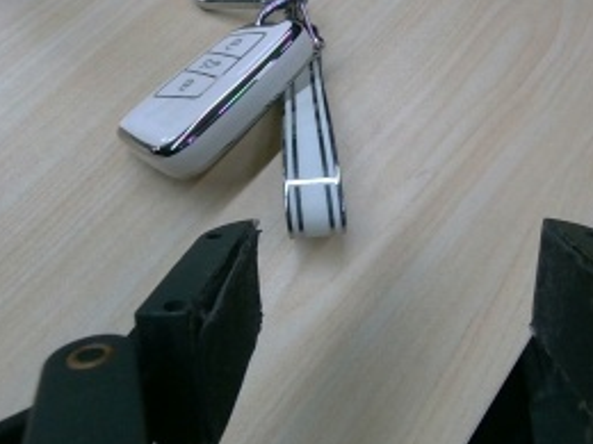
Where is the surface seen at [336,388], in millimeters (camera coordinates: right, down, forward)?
(12, 49, 145)

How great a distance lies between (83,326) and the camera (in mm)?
162

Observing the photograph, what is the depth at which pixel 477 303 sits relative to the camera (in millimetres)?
150

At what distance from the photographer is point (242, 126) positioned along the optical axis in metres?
0.162

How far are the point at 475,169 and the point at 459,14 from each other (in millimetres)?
73

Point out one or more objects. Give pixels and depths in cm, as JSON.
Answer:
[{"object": "car key", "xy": [220, 96], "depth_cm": 15.8}]

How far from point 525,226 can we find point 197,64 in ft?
0.409

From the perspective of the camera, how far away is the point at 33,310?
6.52 inches

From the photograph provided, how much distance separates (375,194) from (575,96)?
0.087 metres

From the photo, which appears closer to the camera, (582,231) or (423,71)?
(582,231)

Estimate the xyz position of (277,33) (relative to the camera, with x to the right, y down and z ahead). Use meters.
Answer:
(-0.006, -0.063, 0.166)

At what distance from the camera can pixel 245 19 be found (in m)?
0.205

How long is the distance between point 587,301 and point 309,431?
0.303ft

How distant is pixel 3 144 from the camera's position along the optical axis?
19.2 cm

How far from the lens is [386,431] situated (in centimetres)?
13.9

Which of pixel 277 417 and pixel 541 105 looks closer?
pixel 277 417

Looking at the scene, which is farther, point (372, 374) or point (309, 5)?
point (309, 5)

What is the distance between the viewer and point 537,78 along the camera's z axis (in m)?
0.180
